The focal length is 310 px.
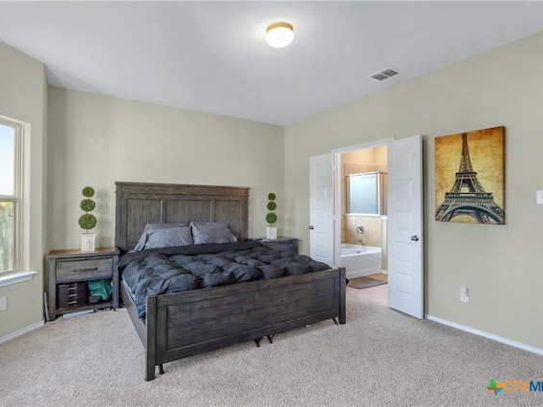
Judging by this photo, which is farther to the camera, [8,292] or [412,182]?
[412,182]

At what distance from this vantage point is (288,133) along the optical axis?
5649 millimetres

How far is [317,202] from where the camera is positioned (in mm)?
4952

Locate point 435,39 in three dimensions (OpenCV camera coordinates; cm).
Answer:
(144, -144, 276)

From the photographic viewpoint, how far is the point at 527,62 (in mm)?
2750

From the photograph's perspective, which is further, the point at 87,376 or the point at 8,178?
the point at 8,178

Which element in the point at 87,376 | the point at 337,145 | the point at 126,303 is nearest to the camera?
the point at 87,376

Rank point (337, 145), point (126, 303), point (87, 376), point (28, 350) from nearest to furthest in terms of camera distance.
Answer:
point (87, 376) → point (28, 350) → point (126, 303) → point (337, 145)

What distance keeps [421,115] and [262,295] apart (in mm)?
2655

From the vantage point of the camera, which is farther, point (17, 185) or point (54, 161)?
point (54, 161)

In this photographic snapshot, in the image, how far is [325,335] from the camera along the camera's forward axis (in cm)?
291

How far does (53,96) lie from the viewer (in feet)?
12.1

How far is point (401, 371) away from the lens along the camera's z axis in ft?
7.60

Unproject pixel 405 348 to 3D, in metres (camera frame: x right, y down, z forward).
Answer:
(1.16, 1.25, 2.70)

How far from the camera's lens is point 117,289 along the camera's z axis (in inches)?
140

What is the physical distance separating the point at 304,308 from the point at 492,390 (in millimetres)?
1459

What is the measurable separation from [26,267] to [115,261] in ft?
2.70

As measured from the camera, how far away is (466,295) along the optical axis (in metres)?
3.14

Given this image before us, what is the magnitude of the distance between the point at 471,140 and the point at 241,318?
2741mm

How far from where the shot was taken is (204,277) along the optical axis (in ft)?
8.38

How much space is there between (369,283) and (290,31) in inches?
155

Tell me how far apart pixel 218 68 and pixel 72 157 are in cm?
219

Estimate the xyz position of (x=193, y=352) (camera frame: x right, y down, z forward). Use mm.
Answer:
(-600, 1141, 2347)
